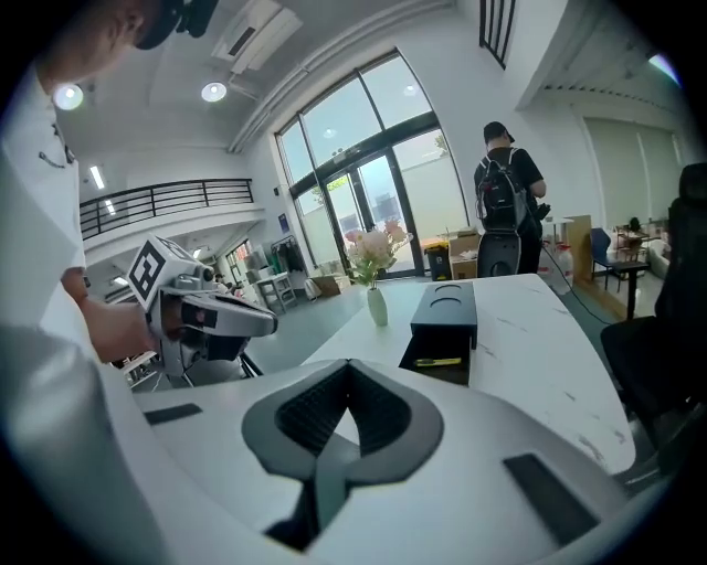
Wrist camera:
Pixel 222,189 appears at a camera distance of 134 inches.
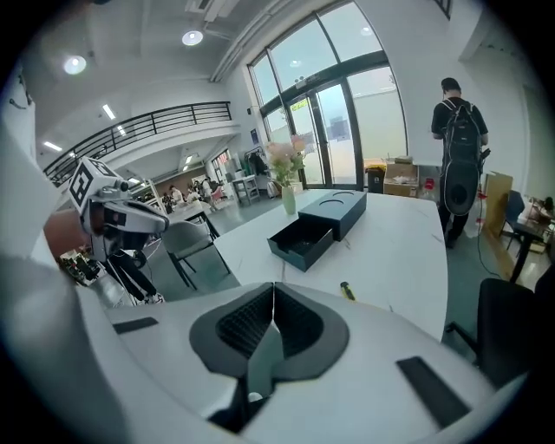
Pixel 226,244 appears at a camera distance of 19 inches.
